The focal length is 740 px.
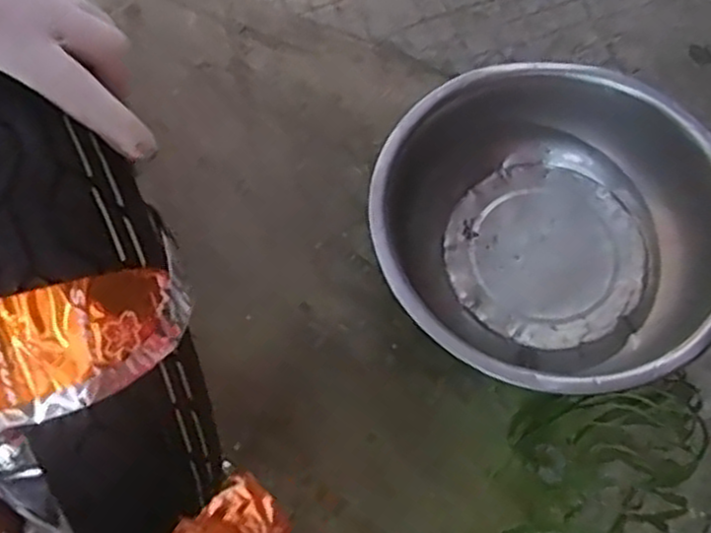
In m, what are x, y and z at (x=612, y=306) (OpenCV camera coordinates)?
(0.273, 0.043, 0.777)

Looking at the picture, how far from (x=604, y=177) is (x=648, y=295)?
14.5cm

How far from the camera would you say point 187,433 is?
1.363 feet

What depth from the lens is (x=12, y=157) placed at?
353mm

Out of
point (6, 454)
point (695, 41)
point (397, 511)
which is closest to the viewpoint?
point (6, 454)

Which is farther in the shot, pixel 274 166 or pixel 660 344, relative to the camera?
pixel 274 166

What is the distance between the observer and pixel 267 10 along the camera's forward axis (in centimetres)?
105.4

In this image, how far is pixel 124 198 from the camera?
1.249ft

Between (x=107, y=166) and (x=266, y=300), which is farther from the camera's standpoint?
(x=266, y=300)

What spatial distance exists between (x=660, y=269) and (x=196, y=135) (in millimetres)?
558

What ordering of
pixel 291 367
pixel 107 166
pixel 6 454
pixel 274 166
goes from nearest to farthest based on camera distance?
pixel 107 166 < pixel 6 454 < pixel 291 367 < pixel 274 166

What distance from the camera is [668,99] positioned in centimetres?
77.2

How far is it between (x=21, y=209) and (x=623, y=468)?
1.910ft

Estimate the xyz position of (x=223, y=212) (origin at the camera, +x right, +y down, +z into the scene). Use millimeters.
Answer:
(-151, -62, 851)

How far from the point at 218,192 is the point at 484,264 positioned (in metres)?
0.315

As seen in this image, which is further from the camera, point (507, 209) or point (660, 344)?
point (507, 209)

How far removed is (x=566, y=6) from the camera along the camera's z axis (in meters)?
1.008

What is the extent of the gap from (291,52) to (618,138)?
1.477 ft

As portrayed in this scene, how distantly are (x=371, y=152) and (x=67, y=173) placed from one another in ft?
1.845

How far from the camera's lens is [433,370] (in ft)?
2.524

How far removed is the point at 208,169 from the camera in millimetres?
869

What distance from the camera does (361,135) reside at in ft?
3.006

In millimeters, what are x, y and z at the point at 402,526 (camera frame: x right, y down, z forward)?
(44, 244, 693)
